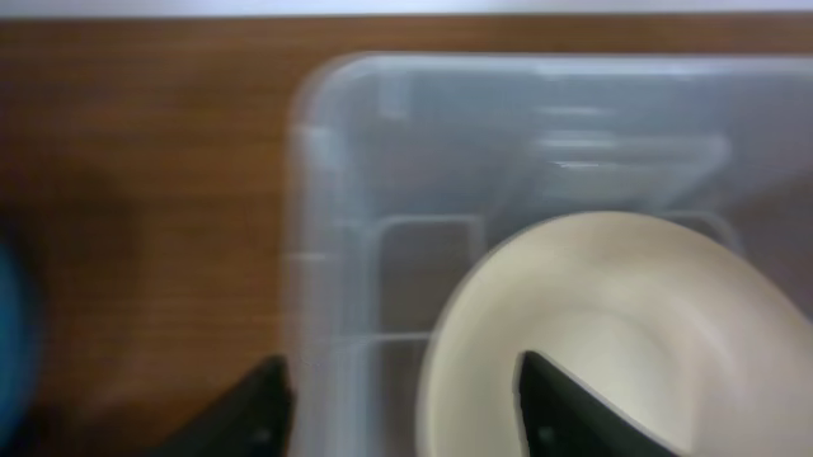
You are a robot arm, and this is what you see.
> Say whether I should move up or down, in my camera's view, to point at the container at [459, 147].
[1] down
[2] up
[2] up
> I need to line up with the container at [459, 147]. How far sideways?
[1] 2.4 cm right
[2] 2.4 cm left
[1] 2.4 cm right
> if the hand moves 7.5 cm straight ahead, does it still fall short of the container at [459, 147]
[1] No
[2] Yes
[2] Yes
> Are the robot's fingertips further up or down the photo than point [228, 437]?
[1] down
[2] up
[2] up
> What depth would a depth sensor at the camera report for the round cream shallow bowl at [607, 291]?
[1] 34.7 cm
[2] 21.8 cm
[2] 21.8 cm
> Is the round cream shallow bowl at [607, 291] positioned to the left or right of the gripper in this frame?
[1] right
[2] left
[1] right
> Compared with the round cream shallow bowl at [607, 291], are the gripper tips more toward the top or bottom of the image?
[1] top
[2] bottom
[2] bottom
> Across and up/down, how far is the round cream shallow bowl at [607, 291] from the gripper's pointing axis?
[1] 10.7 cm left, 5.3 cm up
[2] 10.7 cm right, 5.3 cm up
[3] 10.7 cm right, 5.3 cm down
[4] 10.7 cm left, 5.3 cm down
[3] 10.7 cm right, 5.3 cm down
